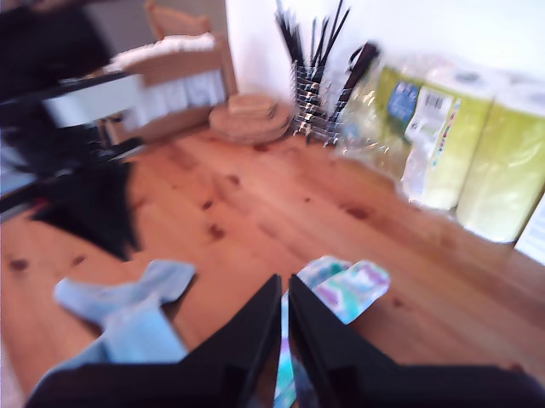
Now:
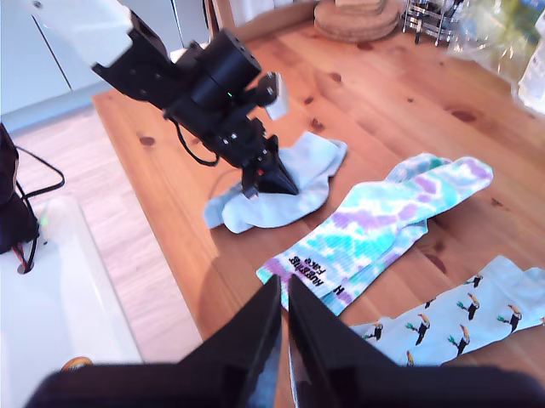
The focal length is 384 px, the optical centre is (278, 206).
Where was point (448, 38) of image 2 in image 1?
[335, 140]
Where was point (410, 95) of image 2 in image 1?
[306, 195]
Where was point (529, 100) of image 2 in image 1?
[412, 195]
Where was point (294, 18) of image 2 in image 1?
[189, 122]
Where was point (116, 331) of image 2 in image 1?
out of view
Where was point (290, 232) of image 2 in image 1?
hidden
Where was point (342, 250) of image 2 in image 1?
hidden
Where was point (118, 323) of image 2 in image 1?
out of view
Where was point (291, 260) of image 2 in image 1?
out of view
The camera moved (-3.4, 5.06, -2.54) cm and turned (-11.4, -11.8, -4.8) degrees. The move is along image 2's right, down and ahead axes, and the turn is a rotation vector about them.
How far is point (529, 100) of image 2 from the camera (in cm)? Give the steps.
In image 1: (412, 195)
Lens distortion: small
Corrected for the turn = (412, 195) rotated by (11.4, 11.8, 4.8) degrees = (518, 128)
Shift in y = 128 − 100 = 28 px
Pixels from centre = 128 − 206 = -78 px
Depth = (focal length × move down − pixels from centre × move ahead) / shift = (384 × 5.06 − (-78) × (-2.54)) / 28 = (1943.04 − 198.12) / 28 = 1744.92 / 28 = 62.3 cm
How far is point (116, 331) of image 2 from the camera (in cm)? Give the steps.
In image 1: out of view, so can't triangulate
Estimated depth ≈ 41.6 cm
